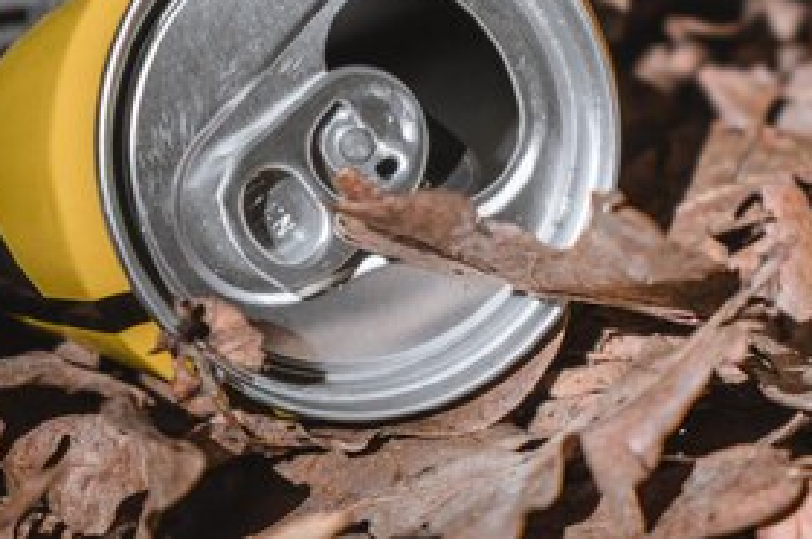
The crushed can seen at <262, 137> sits 26 cm from the camera.
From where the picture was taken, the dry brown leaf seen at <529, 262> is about 25 cm away.
